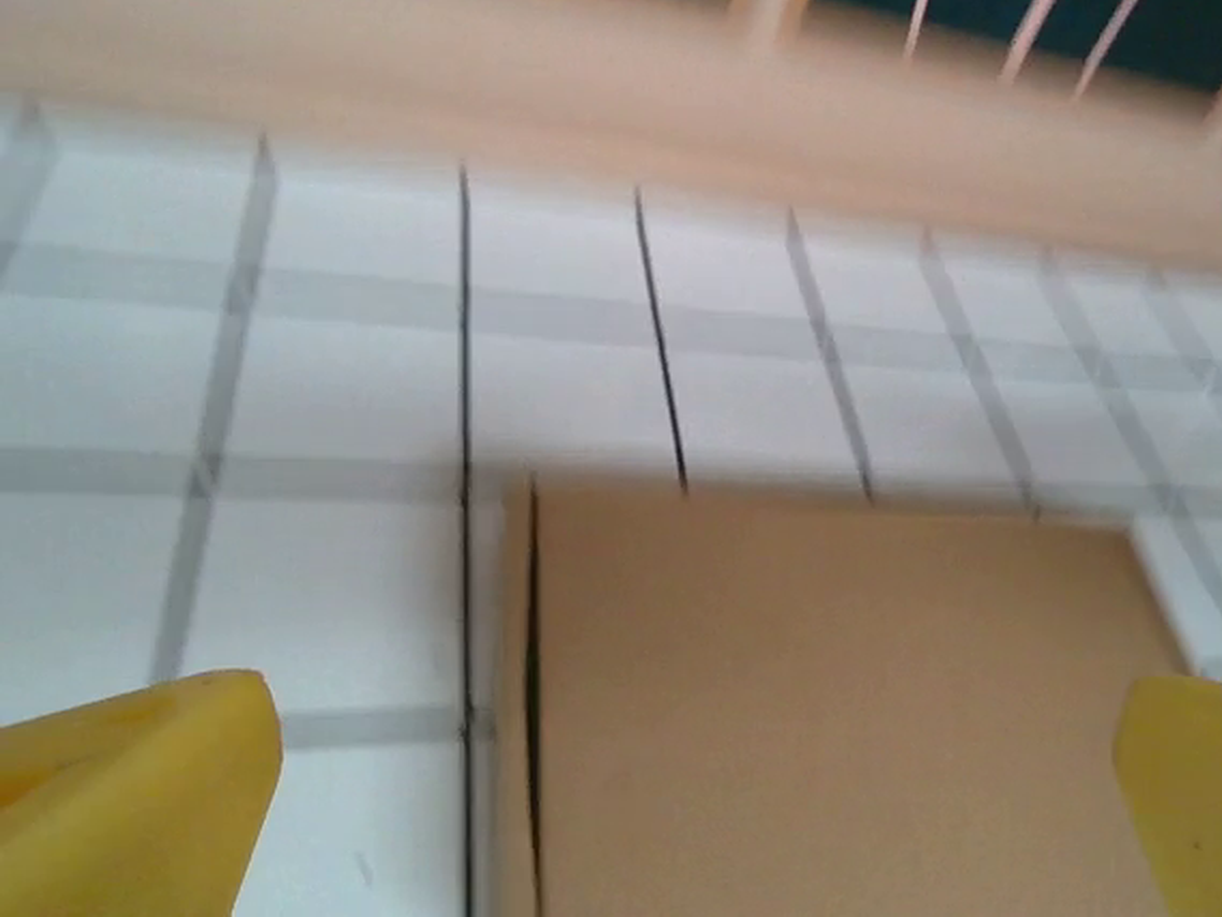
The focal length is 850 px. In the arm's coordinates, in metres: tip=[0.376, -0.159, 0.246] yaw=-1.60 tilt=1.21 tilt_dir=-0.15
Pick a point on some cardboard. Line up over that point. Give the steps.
Cardboard: pixel (799, 707)
Where the gripper would land: below the image
Error right in the image ≈ 0.102 m
Error up in the image ≈ 0.088 m
Image right, in the arm's axes = (cos(yaw), sin(yaw)) = (cos(-1.60), sin(-1.60)) = (-0.029, -1.000)
Image up, in the arm's axes = (-sin(yaw), cos(yaw)) = (1.000, -0.029)
Move = error right · image right + error up · image up = 0.102 · (-0.029, -1.000) + 0.088 · (1.000, -0.029) = (0.085, -0.105) m
Goal = tip + move = (0.376, -0.159) + (0.085, -0.105) = (0.461, -0.264) m
Length of the move = √(0.085² + (-0.105)²) = 0.135 m
Lined up before the move (within 0.02 m)? 0.135 ≥ 0.02, so no
